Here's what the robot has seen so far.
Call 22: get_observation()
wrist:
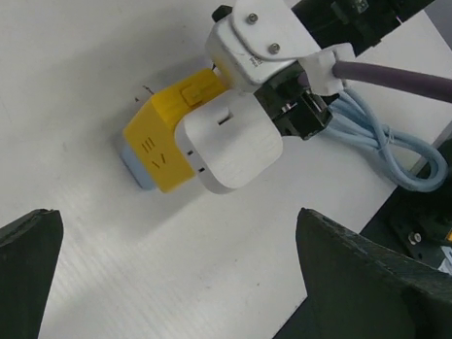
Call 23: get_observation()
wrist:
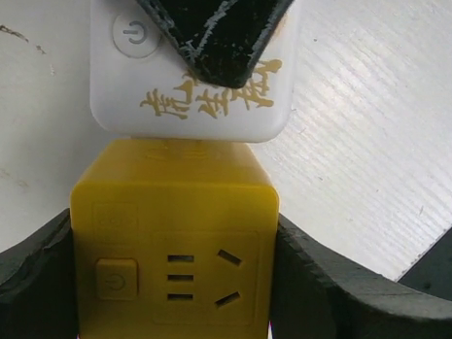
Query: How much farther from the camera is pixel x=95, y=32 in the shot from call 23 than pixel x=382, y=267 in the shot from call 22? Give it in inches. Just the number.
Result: 1.2
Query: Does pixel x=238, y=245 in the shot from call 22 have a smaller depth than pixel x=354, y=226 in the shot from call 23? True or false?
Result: False.
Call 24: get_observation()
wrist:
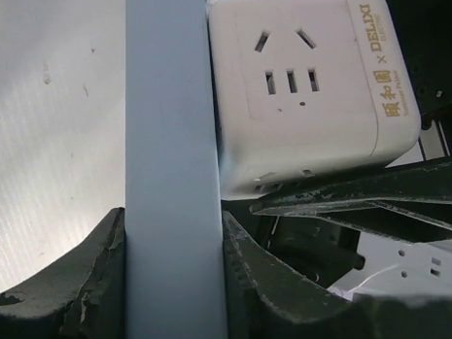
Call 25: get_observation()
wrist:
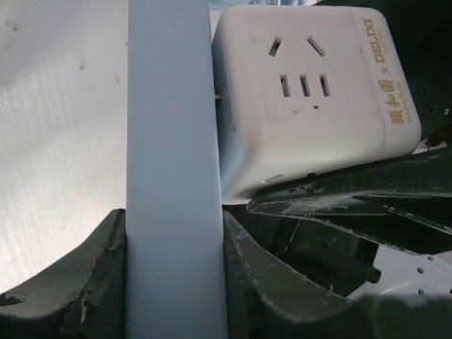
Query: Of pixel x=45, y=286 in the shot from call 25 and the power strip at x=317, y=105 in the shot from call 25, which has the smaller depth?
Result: pixel x=45, y=286 in the shot from call 25
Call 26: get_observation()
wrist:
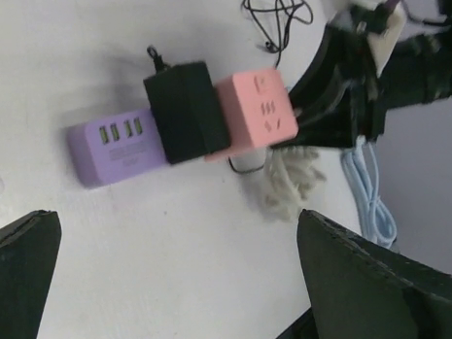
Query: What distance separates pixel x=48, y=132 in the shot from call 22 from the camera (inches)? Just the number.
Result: 12.3
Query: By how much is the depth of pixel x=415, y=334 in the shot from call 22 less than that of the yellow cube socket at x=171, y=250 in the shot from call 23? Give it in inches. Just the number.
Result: 2.3
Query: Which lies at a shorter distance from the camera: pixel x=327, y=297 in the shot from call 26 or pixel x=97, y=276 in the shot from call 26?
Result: pixel x=327, y=297 in the shot from call 26
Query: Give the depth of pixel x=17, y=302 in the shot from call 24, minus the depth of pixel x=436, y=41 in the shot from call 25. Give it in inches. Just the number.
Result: -3.8
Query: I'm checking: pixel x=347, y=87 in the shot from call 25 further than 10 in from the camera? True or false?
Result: False.
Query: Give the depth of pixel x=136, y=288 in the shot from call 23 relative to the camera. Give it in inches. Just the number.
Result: 5.4
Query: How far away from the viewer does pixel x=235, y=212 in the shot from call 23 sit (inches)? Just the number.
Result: 5.2
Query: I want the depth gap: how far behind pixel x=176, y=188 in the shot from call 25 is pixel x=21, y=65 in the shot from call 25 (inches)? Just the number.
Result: 2.0
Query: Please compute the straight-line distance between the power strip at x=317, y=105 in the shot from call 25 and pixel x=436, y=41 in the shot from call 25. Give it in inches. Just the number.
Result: 2.5
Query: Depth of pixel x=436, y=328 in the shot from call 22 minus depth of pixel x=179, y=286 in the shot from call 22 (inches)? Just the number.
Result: -10.9
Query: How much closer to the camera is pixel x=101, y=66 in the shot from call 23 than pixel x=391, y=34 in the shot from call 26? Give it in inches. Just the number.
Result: 8.3
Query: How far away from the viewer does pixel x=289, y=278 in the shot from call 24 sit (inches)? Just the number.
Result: 3.4
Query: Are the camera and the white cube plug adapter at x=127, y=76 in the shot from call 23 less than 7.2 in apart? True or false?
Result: True.
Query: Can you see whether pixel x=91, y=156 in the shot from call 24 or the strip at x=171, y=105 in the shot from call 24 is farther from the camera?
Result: pixel x=91, y=156 in the shot from call 24
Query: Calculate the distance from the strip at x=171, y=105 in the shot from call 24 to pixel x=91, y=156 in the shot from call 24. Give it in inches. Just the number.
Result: 6.1
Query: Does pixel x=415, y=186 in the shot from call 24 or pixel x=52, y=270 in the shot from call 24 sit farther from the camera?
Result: pixel x=415, y=186 in the shot from call 24
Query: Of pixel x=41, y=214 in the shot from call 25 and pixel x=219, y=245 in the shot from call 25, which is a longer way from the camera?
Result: pixel x=41, y=214 in the shot from call 25
